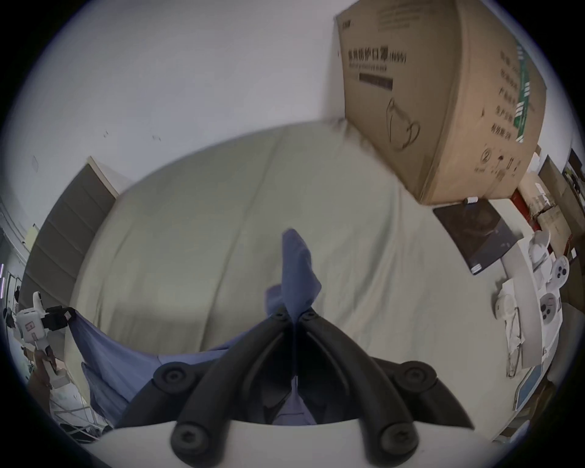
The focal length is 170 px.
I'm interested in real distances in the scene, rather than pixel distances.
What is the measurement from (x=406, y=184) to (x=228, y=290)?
440mm

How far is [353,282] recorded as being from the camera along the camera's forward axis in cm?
24.0

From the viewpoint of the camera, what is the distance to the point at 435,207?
0.294 metres

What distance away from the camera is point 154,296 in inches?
10.76

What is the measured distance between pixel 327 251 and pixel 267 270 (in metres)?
0.103

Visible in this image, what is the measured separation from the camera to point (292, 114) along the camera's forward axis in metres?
0.658

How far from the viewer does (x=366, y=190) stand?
1.141ft

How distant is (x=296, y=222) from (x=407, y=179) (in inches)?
11.32

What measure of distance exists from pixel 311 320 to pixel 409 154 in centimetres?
40.6

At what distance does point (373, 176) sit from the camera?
1.224 ft

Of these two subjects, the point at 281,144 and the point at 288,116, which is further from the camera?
the point at 288,116

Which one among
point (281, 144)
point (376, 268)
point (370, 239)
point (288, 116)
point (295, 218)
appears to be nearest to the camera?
point (376, 268)

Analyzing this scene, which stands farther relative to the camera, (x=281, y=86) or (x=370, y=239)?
(x=281, y=86)

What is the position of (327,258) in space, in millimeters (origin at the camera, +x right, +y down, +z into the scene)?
(56, 39, 271)

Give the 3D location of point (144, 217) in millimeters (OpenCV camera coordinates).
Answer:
(-521, -59, 464)

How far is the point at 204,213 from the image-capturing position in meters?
0.394

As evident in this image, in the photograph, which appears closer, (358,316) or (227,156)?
(358,316)

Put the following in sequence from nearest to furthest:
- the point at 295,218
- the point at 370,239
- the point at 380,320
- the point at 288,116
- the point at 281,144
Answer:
1. the point at 380,320
2. the point at 370,239
3. the point at 295,218
4. the point at 281,144
5. the point at 288,116

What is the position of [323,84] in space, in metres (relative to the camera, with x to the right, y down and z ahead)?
(0.131, -0.636, 0.549)

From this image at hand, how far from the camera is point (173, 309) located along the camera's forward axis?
0.832 ft

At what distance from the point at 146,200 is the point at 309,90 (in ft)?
2.711

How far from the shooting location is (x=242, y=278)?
27.4 centimetres

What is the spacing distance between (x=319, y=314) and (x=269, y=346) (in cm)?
17.2
